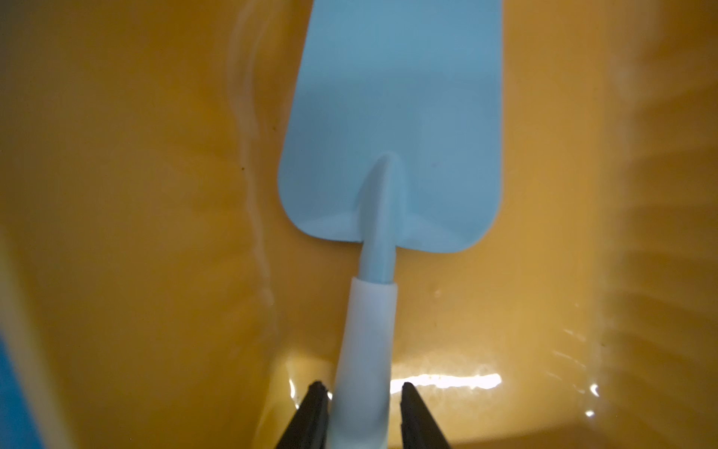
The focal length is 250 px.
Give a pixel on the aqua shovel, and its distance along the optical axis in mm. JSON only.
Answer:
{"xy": [392, 128], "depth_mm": 88}

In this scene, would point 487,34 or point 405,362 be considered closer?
point 487,34

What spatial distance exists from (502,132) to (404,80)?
39 mm

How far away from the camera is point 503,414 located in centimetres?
11.2

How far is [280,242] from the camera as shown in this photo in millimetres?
98

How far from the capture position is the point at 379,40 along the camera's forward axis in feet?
0.280

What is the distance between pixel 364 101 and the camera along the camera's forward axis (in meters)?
0.087

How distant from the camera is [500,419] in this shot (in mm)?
112

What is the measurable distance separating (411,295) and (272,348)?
5.9cm

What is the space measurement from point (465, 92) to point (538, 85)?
0.087 feet

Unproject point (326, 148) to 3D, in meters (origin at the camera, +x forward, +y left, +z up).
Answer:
(0.087, 0.011, 0.030)

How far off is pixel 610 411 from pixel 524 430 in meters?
0.035

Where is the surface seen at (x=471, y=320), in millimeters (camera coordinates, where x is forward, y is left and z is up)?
(104, -46, -31)

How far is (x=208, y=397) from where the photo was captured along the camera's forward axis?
0.235 ft

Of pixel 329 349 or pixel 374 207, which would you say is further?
pixel 329 349

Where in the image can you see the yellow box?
(136, 195)

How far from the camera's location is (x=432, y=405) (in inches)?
4.36

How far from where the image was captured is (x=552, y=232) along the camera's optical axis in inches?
3.85
